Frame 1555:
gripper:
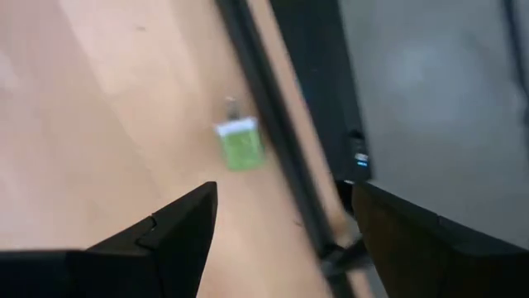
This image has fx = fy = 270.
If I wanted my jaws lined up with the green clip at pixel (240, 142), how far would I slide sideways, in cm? Estimate: 2.7cm left.
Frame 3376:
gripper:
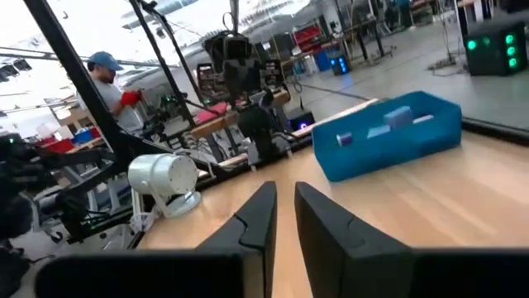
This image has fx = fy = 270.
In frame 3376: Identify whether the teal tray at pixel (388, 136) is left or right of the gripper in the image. The teal tray at pixel (388, 136)? right.
